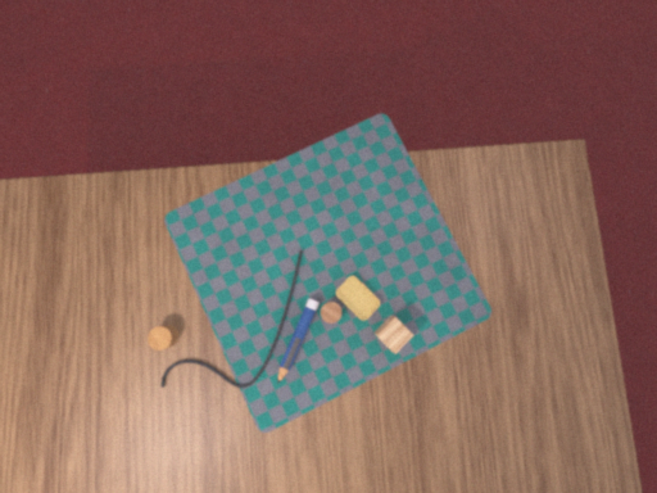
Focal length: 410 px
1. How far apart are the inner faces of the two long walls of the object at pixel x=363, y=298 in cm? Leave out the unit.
3.9
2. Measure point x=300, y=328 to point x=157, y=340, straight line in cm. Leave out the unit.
22.3
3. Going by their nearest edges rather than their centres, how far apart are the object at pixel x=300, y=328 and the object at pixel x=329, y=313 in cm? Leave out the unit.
0.7
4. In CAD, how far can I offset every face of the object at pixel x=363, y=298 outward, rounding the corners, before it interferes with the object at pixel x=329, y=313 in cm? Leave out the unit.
0.9
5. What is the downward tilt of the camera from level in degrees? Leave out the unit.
82
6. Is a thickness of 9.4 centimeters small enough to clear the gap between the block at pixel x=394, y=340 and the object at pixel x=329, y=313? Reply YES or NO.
NO
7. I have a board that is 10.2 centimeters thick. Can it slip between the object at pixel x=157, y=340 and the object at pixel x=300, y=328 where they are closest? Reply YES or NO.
YES
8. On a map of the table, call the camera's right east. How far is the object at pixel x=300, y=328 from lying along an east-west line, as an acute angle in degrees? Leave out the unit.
66
